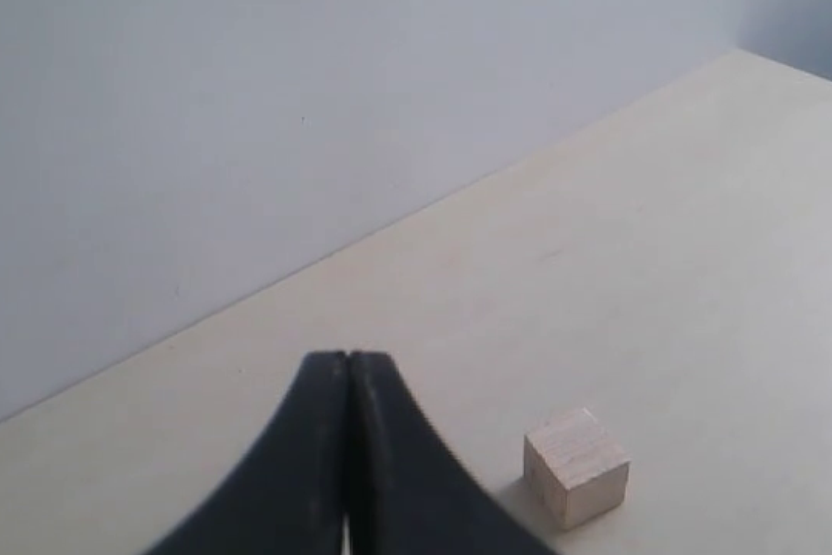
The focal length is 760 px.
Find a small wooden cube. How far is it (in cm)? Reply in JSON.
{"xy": [577, 467], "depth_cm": 50.4}
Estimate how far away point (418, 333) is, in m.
0.678
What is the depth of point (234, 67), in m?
0.614
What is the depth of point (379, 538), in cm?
7.1
